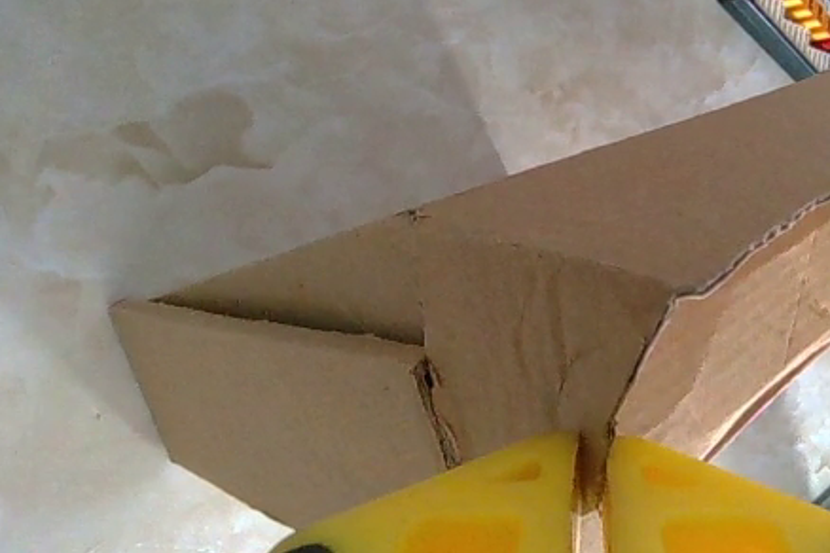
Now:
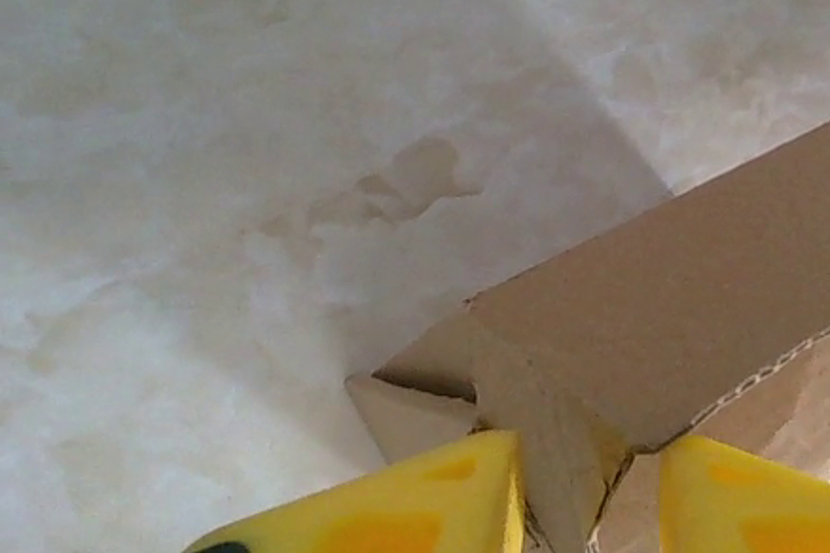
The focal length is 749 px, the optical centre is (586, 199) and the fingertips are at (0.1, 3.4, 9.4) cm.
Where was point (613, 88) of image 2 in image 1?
[437, 80]
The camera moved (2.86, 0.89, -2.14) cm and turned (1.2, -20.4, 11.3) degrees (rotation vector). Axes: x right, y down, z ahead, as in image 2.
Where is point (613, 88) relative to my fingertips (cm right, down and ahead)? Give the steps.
Same point in image 1: (437, 80)
Lens distortion: small
With the camera's turn undone = (437, 80) rotated by (-1.2, 20.4, -11.3) degrees = (686, 102)
Parallax in x = 686 − 613 = 73 px
Pixels from centre = 686 − 586 = 100 px
Depth = (focal length × move right − pixels from centre × move ahead) ÷ parallax = (749 × 2.86 − 100 × (-2.14)) ÷ 73 = (2142.14 − (-214)) ÷ 73 = 2356.14 ÷ 73 = 32.3 cm
Right of the camera = (x − centre x) × depth ÷ focal length = (613 − 586) × 32.3 ÷ 749 = 1.2 cm
Down from the camera = (y − centre y) × depth ÷ focal length = (88 − 199) × 32.3 ÷ 749 = -4.8 cm
From the fingertips = (right, down, depth) − fingertips = (1.2, -4.8, 32.3) − (0.1, 3.4, 9.4) = (1.1, -8.2, 22.9) cm
Between the fingers? no
